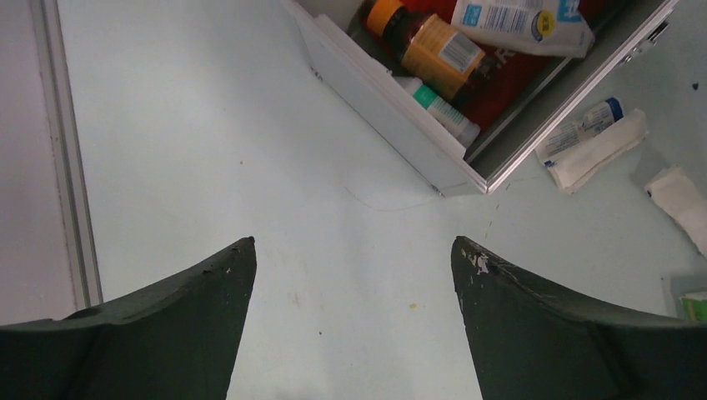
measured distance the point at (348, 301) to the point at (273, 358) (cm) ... 8.3
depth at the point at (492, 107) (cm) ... 29.3
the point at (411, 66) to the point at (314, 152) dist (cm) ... 10.7
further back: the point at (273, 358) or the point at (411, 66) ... point at (273, 358)
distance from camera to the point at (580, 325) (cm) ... 6.4
